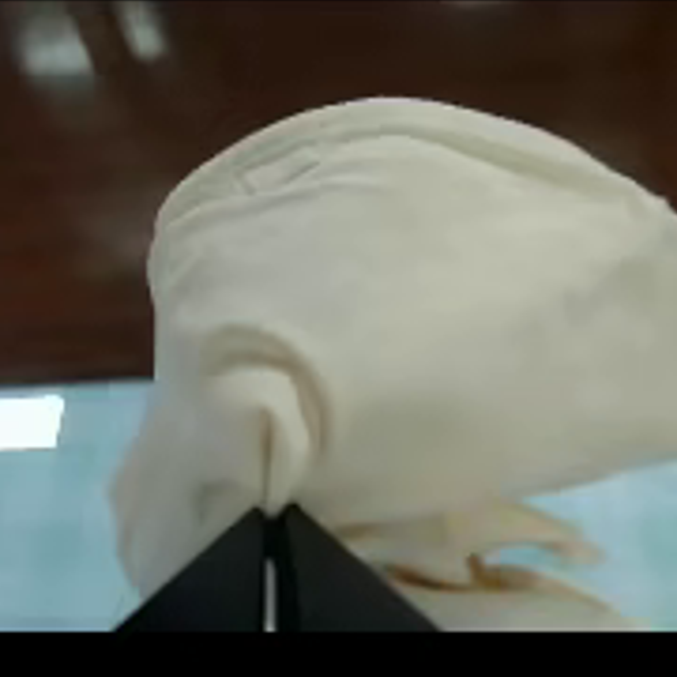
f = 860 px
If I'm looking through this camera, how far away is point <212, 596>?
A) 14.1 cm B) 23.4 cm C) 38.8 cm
A
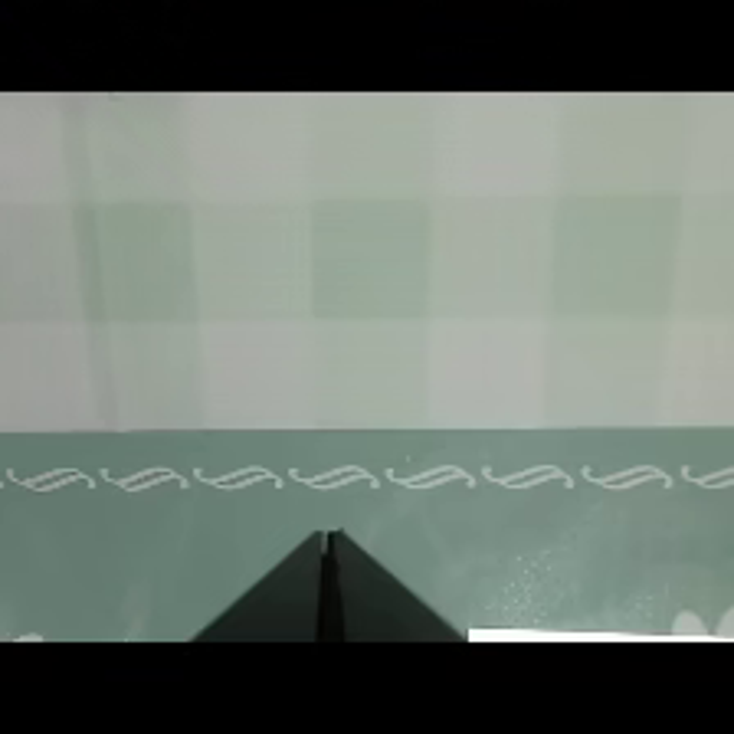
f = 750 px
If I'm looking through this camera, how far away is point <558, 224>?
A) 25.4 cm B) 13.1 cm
A
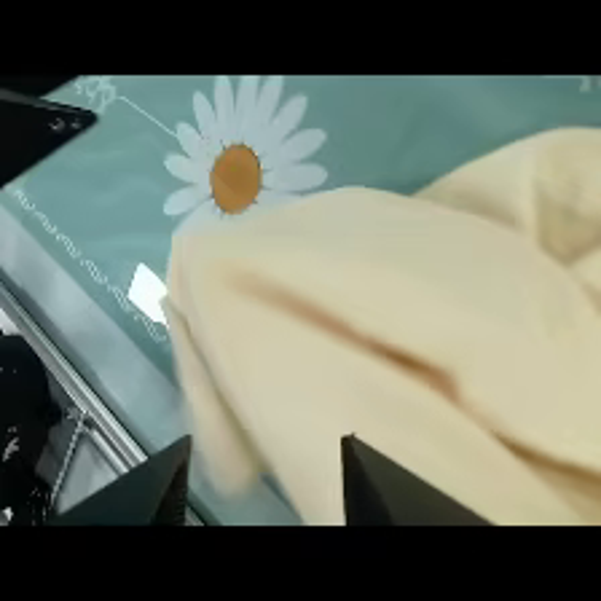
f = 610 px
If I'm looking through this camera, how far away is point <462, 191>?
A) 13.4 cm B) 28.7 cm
B
